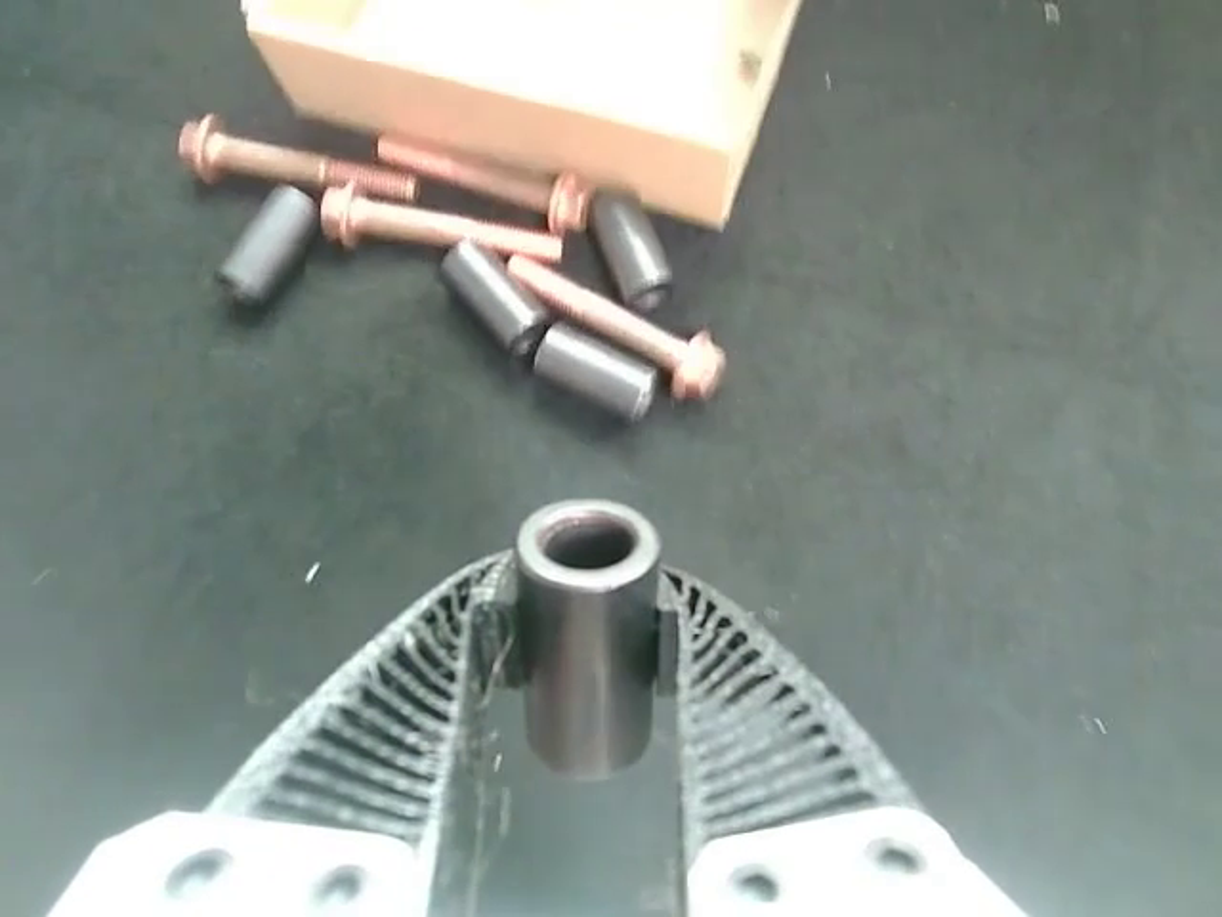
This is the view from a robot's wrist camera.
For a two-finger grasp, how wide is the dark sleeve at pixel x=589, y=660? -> about 1.9 cm
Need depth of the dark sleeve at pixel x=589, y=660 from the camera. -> about 11.2 cm
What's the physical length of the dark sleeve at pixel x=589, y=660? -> about 4.0 cm
